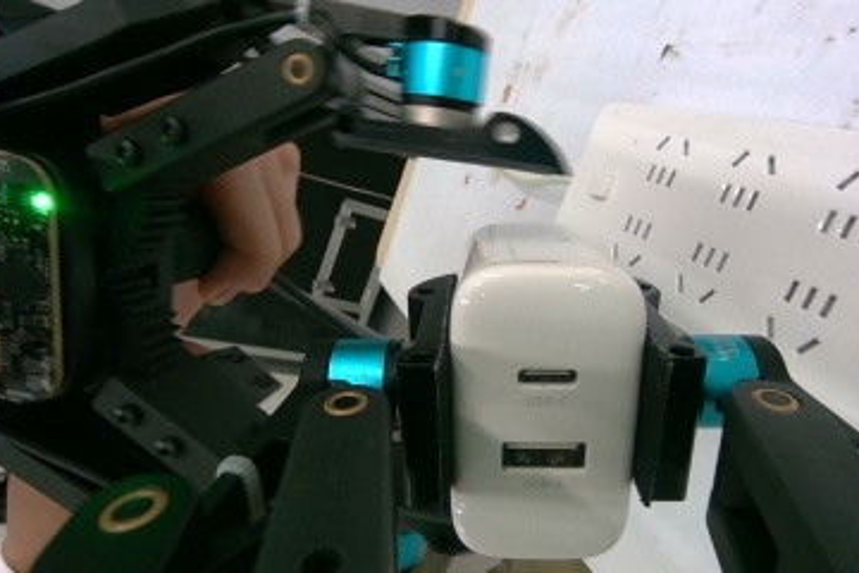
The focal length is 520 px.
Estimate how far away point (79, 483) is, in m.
0.121
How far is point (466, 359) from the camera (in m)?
0.082
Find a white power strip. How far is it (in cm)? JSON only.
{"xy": [795, 230], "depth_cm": 17.8}
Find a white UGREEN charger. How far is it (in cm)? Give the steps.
Location: (547, 306)
Edges: (454, 391), (635, 391)
Size in the image = 635 - 454 = 181 px
Real size: about 2.9 cm
Distance from the camera = focal length * real size / size in the image = 520 * 2.9 / 181 = 8.3 cm
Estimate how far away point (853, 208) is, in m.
0.164
